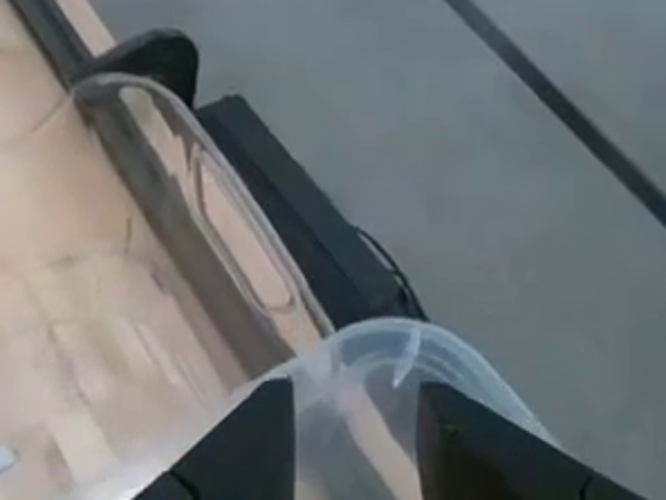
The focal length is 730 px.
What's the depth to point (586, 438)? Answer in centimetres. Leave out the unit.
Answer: 142.2
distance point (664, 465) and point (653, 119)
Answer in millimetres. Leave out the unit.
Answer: 1007
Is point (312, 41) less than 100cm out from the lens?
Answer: no
